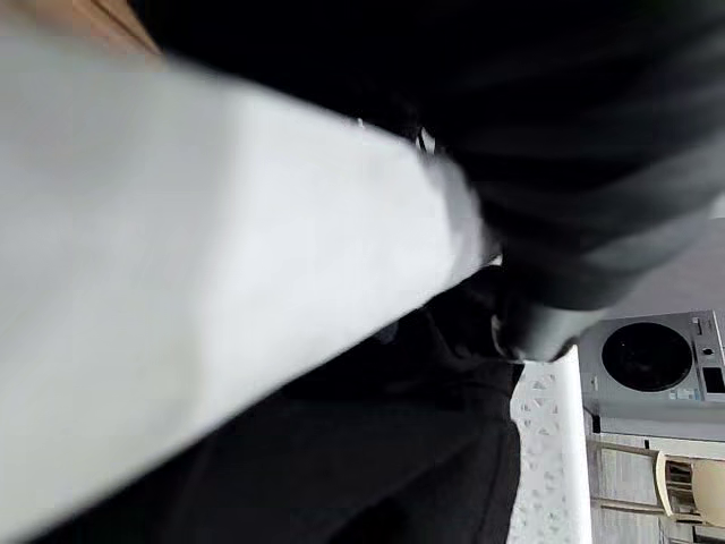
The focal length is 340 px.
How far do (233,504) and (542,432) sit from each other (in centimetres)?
19.1

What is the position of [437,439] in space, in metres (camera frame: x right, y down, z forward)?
(0.014, 0.033, 0.073)

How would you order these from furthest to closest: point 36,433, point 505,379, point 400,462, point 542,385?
point 542,385 → point 505,379 → point 400,462 → point 36,433

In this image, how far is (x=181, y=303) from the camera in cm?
4.5

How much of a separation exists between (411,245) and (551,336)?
40 mm

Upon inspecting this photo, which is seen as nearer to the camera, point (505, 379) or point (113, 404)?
point (113, 404)

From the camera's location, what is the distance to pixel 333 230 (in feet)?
0.186

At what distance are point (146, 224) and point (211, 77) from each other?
1.9 centimetres

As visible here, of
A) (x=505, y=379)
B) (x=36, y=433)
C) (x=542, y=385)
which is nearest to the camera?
(x=36, y=433)

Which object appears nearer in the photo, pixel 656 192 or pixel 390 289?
pixel 656 192

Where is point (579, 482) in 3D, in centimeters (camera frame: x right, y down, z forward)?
(11.7, 11.2, 19.3)

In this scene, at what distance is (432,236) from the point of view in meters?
0.061

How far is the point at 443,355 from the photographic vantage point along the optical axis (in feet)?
0.362

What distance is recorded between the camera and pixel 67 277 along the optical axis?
3.7 centimetres

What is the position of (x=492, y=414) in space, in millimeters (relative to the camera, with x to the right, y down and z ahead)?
(40, 44, 115)

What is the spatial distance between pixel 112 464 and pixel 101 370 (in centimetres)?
1.5

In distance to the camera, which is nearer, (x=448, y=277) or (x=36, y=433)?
(x=36, y=433)

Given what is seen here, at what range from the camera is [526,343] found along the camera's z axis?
84 mm

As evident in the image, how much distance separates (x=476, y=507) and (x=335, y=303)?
0.067 m

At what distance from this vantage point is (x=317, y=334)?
0.207 feet

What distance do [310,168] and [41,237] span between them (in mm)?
34

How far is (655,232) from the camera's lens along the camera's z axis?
47 mm

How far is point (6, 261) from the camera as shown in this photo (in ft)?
0.092
